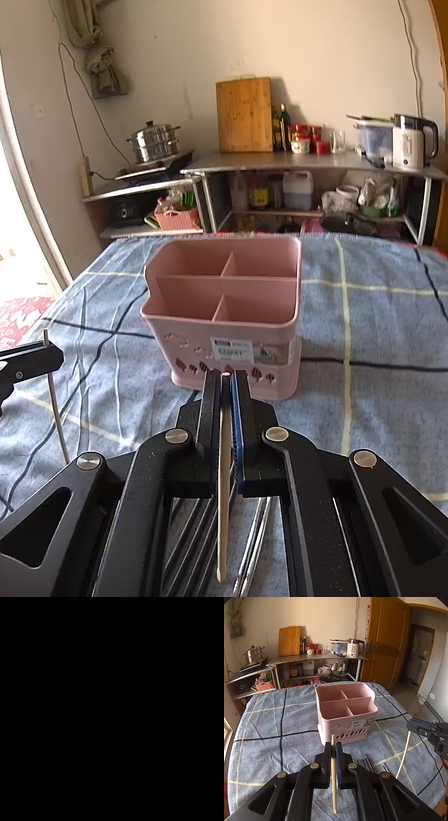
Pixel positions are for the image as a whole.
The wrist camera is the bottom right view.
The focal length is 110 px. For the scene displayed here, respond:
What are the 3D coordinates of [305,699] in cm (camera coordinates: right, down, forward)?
(-13.2, -4.4, 45.0)

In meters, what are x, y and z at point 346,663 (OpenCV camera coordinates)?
(0.165, -0.713, 1.536)

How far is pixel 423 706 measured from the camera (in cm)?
77.4

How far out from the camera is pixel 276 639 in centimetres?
107.3

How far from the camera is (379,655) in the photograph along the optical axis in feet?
4.33

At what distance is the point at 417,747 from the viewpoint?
28.5 cm

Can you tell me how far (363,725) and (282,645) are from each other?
1498mm

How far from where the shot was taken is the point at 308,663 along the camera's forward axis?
1350mm

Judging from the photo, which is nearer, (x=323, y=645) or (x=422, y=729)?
(x=422, y=729)

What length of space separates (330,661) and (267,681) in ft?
3.17

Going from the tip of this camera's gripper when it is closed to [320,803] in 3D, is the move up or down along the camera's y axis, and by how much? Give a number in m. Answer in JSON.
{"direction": "down", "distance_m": 0.160}

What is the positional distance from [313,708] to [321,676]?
1.08 meters

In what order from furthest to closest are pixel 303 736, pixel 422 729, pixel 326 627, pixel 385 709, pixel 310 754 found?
pixel 326 627
pixel 385 709
pixel 303 736
pixel 310 754
pixel 422 729

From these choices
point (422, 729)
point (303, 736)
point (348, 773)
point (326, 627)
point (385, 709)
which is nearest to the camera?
point (348, 773)

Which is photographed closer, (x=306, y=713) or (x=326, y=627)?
(x=306, y=713)

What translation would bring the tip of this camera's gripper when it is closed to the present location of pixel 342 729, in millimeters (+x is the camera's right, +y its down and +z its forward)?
(20, 6, 132)

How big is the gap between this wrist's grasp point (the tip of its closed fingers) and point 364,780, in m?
0.07

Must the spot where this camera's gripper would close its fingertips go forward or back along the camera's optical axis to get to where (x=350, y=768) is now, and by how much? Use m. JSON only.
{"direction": "back", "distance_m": 0.054}

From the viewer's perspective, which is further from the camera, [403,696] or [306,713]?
[403,696]

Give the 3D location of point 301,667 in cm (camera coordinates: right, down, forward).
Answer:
(-48.0, -60.2, 137.2)

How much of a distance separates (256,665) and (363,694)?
1.18 meters

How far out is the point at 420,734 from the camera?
0.12 m

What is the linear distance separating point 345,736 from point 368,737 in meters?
0.09

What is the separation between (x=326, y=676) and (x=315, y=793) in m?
1.35

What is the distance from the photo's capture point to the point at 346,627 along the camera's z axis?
1253 mm

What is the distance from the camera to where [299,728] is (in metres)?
0.33

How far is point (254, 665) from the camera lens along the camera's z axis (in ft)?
2.79
